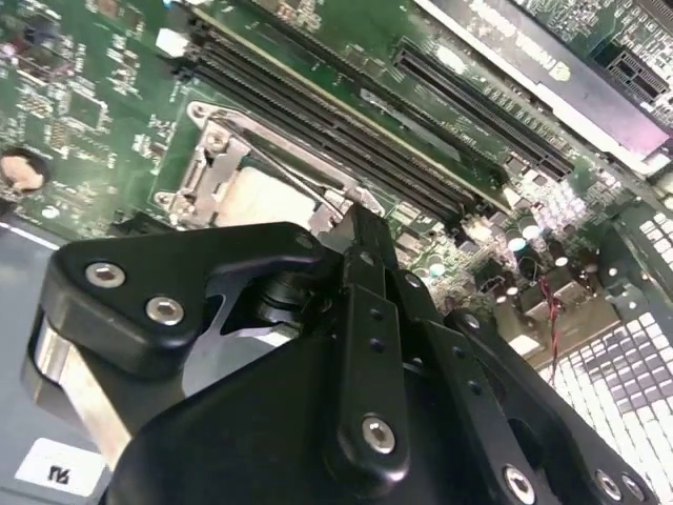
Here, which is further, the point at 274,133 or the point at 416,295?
the point at 274,133

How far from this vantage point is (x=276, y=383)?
72 millimetres

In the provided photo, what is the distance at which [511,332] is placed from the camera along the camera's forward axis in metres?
0.227

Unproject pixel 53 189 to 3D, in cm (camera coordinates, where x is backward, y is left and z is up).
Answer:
(-22.1, 15.1, 3.2)

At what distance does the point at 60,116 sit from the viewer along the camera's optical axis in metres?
0.193

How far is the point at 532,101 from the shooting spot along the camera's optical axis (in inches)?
4.00

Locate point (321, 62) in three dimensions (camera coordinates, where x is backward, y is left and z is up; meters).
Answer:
(-0.158, 0.005, 0.072)

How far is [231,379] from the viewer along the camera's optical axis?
0.070 metres

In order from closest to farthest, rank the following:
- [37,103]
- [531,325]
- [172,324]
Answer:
1. [172,324]
2. [37,103]
3. [531,325]

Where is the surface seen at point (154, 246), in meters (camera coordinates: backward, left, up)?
(-0.083, 0.036, 0.001)

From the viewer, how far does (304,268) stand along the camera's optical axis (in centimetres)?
10.7

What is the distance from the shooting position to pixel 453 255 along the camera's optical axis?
0.225m

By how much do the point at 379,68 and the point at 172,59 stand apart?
0.260 feet

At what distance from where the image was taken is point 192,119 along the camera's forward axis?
0.616 ft

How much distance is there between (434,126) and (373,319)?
0.117 metres

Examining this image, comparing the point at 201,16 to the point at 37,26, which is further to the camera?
the point at 37,26

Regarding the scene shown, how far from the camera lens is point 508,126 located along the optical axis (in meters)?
0.168

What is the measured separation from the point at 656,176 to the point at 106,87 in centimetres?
20.8

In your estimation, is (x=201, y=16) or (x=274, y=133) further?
(x=274, y=133)

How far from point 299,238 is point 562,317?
0.585 ft

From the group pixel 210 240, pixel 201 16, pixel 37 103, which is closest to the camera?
pixel 210 240

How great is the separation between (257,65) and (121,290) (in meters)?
0.127

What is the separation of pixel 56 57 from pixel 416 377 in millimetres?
191
